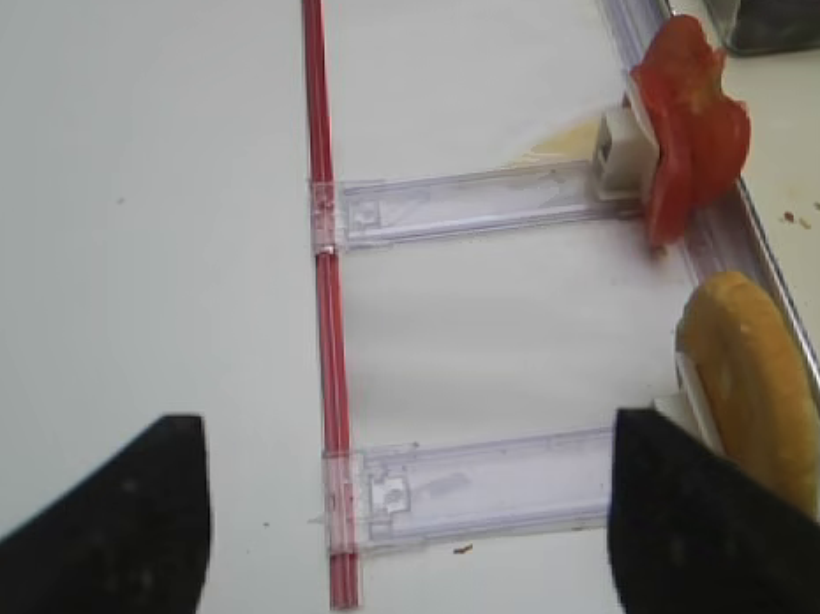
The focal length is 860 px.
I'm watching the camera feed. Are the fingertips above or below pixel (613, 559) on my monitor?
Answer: above
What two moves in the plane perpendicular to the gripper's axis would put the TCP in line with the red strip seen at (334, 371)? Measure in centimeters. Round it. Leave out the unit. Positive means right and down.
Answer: [-3, 10]
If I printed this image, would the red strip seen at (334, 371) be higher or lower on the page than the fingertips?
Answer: higher
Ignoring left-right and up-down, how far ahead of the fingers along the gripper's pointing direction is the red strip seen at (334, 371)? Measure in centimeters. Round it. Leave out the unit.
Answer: 22
